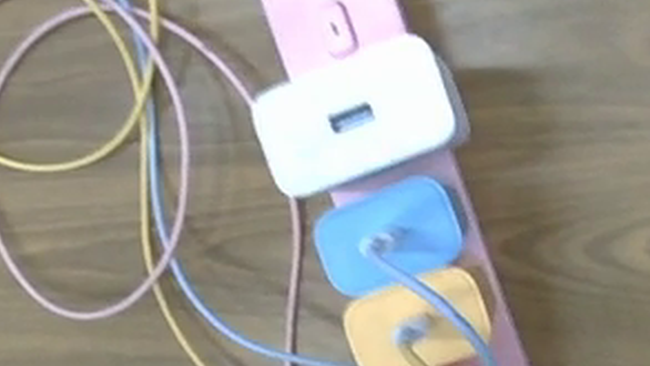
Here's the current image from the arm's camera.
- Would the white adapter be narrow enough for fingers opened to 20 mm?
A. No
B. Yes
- A.
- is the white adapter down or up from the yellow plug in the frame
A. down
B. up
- B.
